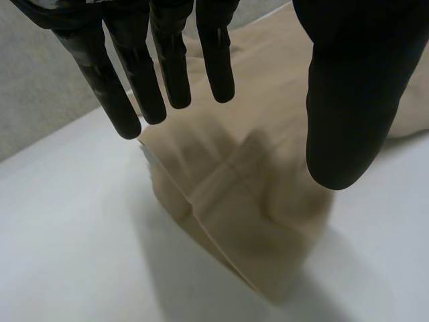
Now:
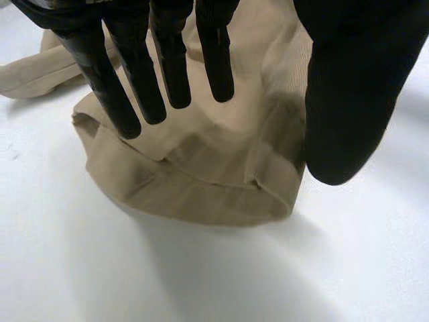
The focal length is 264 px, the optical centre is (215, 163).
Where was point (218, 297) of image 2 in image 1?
out of view
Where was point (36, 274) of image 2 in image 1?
out of view
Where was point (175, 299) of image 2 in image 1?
out of view
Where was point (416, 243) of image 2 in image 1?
out of view
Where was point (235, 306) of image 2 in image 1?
out of view
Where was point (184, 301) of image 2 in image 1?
out of view
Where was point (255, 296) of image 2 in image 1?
out of view
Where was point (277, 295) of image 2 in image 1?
out of view
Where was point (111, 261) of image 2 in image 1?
out of view
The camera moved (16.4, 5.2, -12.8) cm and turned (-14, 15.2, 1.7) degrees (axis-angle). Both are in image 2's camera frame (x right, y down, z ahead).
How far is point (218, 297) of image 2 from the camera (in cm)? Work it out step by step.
In image 1: out of view, so can't triangulate
Depth by eye ≈ 17.2 cm
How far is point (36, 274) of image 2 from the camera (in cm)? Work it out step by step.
In image 1: out of view, so can't triangulate
Depth by eye ≈ 18.9 cm
